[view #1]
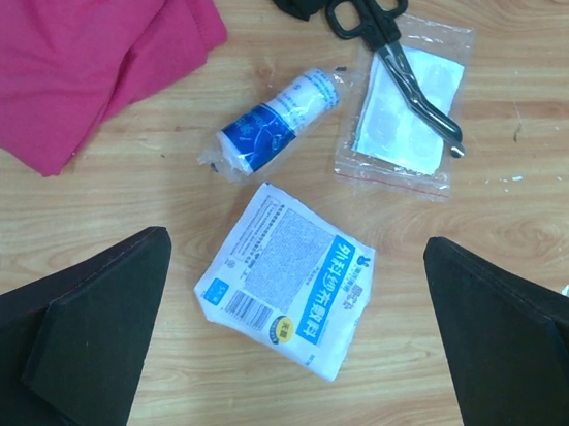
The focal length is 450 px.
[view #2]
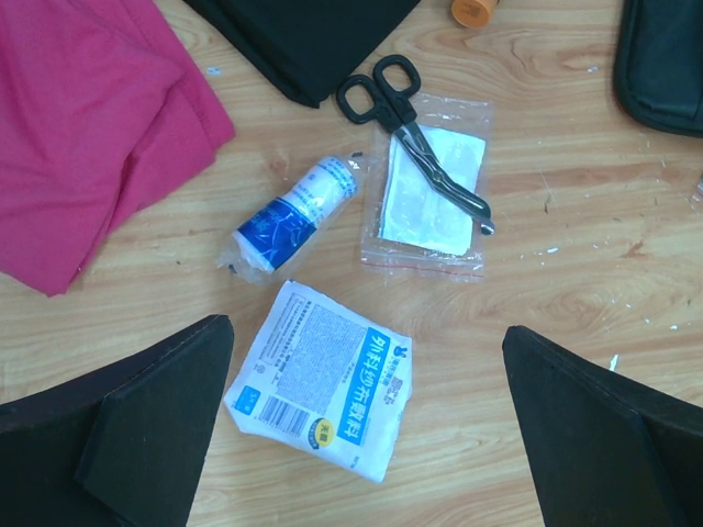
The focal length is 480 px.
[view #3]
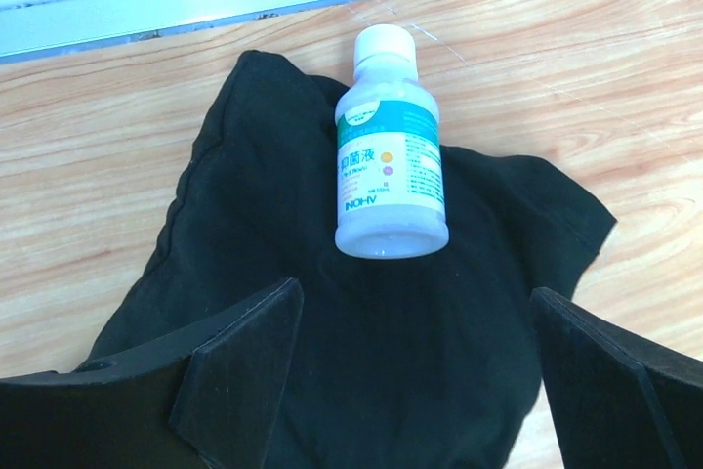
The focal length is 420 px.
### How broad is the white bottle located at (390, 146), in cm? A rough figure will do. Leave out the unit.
4

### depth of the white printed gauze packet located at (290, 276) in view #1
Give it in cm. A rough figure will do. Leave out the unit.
30

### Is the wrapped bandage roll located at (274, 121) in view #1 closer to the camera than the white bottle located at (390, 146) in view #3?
no

